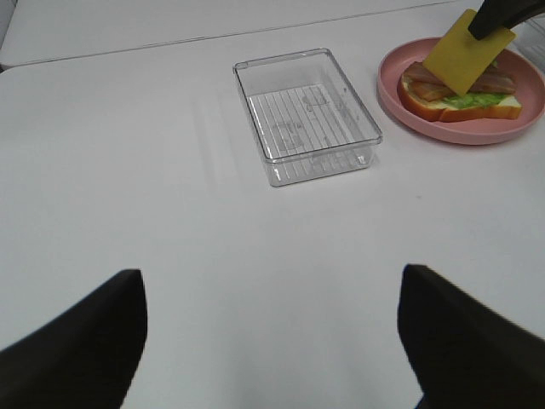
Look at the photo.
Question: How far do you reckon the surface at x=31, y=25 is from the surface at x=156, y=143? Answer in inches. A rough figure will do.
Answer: 16

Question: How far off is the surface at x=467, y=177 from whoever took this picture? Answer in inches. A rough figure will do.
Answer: 19

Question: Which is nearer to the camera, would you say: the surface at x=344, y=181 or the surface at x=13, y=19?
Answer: surface at x=344, y=181

